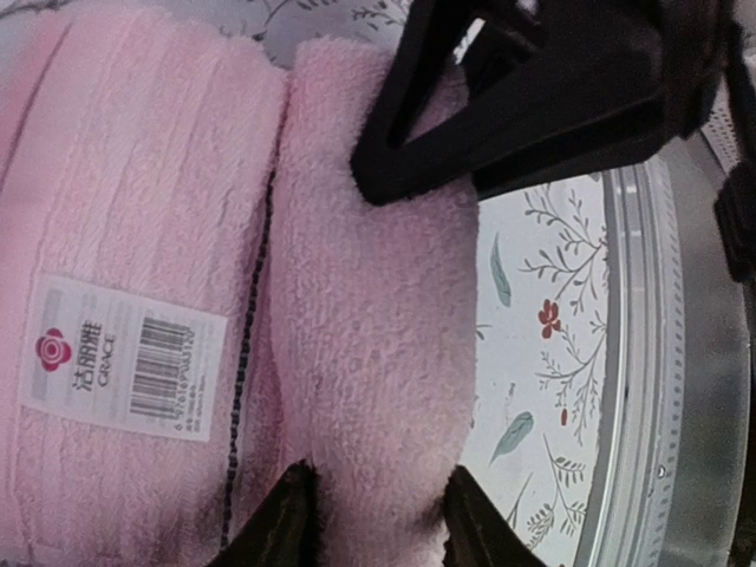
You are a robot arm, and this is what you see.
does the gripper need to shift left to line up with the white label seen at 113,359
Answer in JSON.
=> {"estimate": true}
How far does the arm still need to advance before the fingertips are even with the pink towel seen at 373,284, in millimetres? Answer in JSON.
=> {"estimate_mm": 19}
